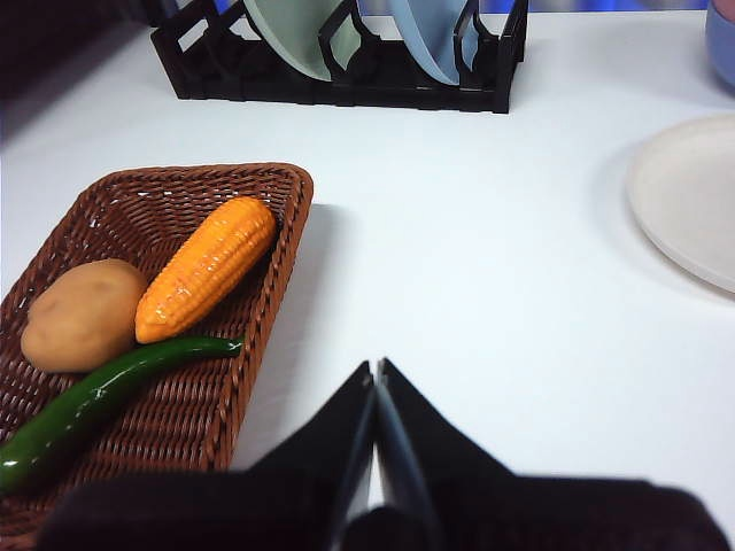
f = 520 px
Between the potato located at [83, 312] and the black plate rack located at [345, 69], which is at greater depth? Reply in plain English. The black plate rack is the farther one.
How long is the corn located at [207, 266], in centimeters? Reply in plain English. I'd say 12.6 cm.
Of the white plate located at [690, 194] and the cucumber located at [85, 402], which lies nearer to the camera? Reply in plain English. I'd say the cucumber.
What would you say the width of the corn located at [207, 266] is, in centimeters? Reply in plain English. Just about 4.3 cm.
